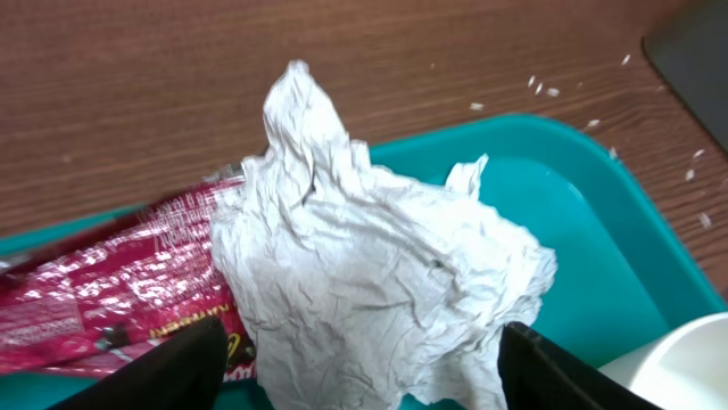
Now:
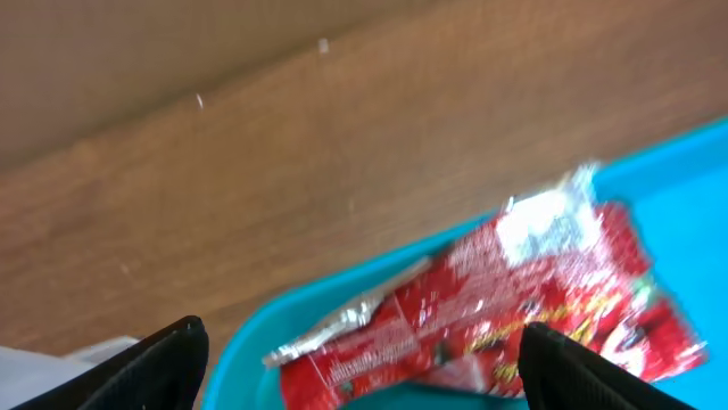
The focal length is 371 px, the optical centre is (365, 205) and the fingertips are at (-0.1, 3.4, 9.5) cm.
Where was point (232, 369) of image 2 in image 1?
out of view
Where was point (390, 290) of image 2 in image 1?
[46, 253]
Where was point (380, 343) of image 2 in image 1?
[13, 320]
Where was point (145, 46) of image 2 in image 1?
out of view
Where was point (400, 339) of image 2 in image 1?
[52, 319]
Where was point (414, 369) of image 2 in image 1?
[56, 354]
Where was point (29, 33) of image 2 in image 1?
out of view
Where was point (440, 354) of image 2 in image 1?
[108, 338]
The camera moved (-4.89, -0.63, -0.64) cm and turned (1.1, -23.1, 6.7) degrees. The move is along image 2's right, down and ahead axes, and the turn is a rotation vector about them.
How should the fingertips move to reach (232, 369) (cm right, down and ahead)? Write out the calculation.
Same point in image 1: out of view, so can't triangulate
Estimated depth ~ 15.3 cm
Right of the camera = (x - centre x) * depth / focal length = (232 - 365) * 15.3 / 371 = -5.5 cm
Down from the camera = (y - centre y) * depth / focal length = (369 - 205) * 15.3 / 371 = 6.8 cm
From the fingertips = (right, down, depth) - fingertips = (-5.5, 6.8, 15.3) - (-0.1, 3.4, 9.5) = (-5.4, 3.4, 5.8) cm
Would the fingertips close on that exact spot? no
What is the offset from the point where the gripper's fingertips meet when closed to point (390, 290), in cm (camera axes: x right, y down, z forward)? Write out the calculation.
Same point in image 1: (46, 253)
Lens distortion: small
With the camera's turn undone = (46, 253) rotated by (-1.1, 23.1, -6.7) degrees = (253, 272)
Disparity in x = 253 - 390 = -137 px
Pixels from centre = 253 - 365 = -112 px
Depth = (focal length * move right - pixels from centre * move ahead) / disparity = (371 * (-4.89) - (-112) * (-0.64)) / (-137) = (-1814.19 - 71.68) / (-137) = -1885.87 / (-137) = 13.8 cm
Right of the camera = (x - centre x) * depth / focal length = (390 - 365) * 13.8 / 371 = 0.9 cm
Down from the camera = (y - centre y) * depth / focal length = (290 - 205) * 13.8 / 371 = 3.2 cm
From the fingertips = (right, down, depth) - fingertips = (0.9, 3.2, 13.8) - (-0.1, 3.4, 9.5) = (1.0, -0.2, 4.3) cm
Would the fingertips close on that exact spot? no
